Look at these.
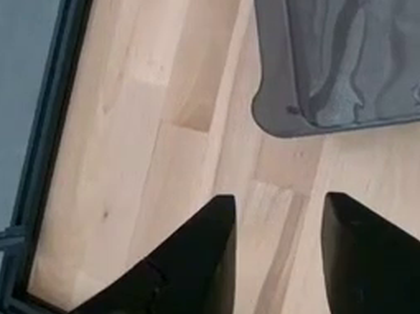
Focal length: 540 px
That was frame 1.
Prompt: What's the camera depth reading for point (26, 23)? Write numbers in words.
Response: One thousand seven hundred twelve millimetres.

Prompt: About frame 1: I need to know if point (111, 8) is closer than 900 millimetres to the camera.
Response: Yes.

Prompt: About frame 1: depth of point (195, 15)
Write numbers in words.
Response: Four hundred forty-six millimetres.

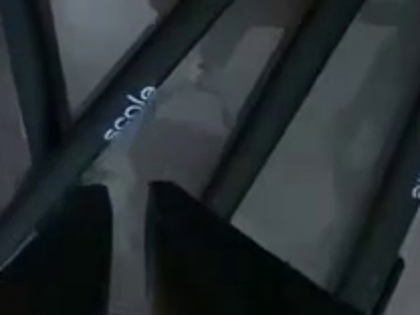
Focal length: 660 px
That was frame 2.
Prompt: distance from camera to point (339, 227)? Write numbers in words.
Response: One hundred ninety-five millimetres.

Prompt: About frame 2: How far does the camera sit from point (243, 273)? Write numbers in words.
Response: Seventy-seven millimetres.

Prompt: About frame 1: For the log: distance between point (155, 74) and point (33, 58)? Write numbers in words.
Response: One thousand three hundred sixty millimetres.

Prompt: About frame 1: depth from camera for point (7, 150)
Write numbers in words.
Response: One thousand seven hundred forty-three millimetres.

